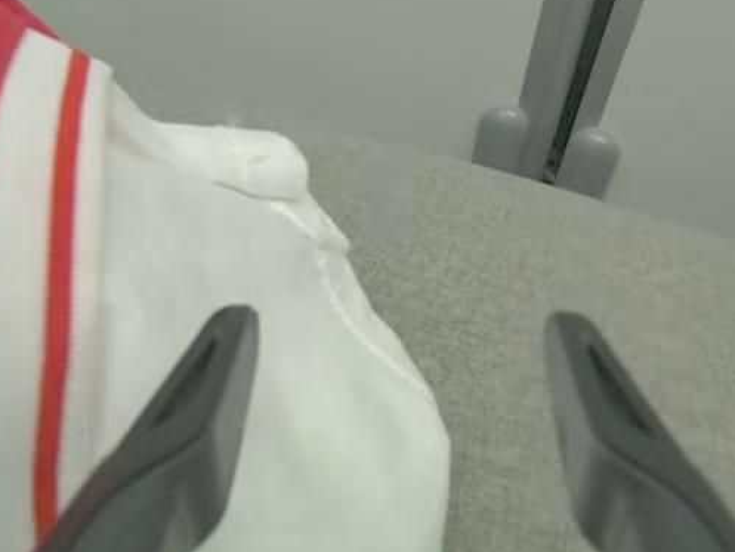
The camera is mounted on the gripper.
what depth is pixel 515,116 at
Answer: 552 mm
So how far away from us is pixel 485,178 in this picture?
Answer: 283 mm
At what distance from the camera does pixel 392,391 appear?
Answer: 151 mm
Note to self: check how much farther pixel 161,178 is from the camera than pixel 39,375.
Answer: 38 mm
How far off is pixel 521,437 from whoever took this picture?
Answer: 180 mm
